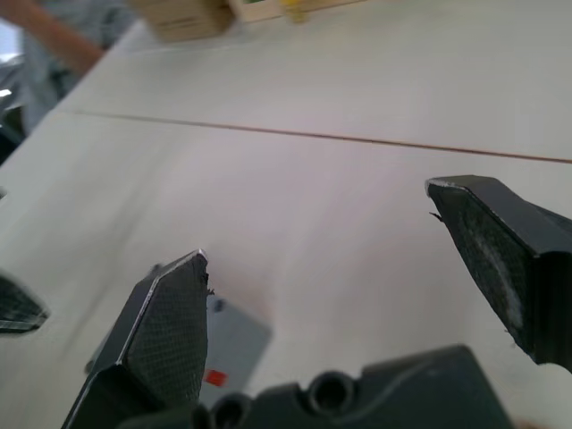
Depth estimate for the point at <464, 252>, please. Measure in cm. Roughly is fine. 9cm
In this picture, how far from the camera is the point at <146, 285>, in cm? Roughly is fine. 8cm
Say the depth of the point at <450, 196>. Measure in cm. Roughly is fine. 9cm
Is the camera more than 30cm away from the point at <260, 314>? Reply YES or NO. NO
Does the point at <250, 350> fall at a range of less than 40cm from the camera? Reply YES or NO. YES
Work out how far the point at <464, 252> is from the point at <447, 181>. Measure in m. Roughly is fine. 0.02m
